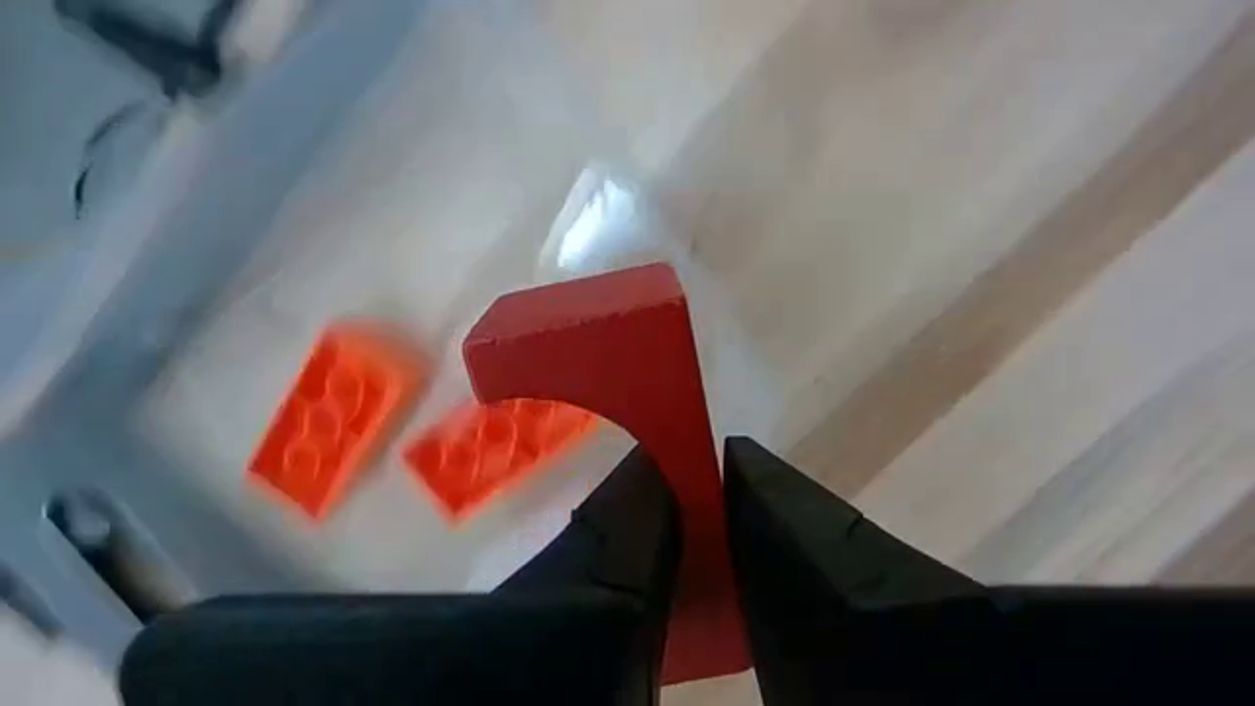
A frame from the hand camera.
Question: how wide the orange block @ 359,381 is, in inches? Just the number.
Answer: 1.3

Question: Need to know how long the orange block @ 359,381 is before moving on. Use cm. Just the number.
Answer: 6.5

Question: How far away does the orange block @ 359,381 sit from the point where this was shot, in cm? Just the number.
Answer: 20.7

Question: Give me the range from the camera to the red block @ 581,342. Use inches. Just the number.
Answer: 3.1

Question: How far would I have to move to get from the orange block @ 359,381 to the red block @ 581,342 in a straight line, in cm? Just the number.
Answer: 15.4

